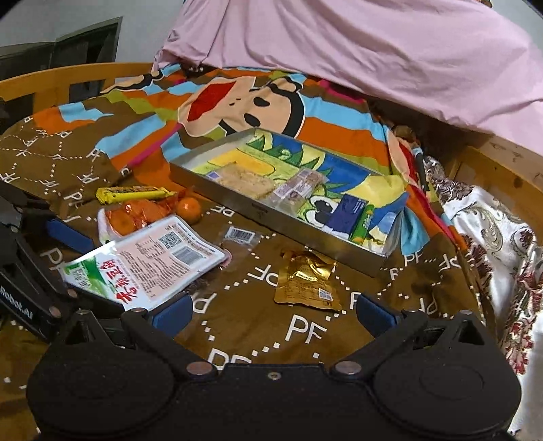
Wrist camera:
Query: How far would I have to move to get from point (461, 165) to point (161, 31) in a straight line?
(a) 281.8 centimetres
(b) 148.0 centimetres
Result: b
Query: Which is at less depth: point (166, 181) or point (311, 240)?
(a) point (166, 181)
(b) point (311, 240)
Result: b
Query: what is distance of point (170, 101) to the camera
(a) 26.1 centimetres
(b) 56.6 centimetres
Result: b
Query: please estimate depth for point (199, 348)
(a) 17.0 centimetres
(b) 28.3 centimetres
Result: a
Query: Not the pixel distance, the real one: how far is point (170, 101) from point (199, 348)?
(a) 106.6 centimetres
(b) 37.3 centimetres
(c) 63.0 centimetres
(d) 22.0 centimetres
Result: c
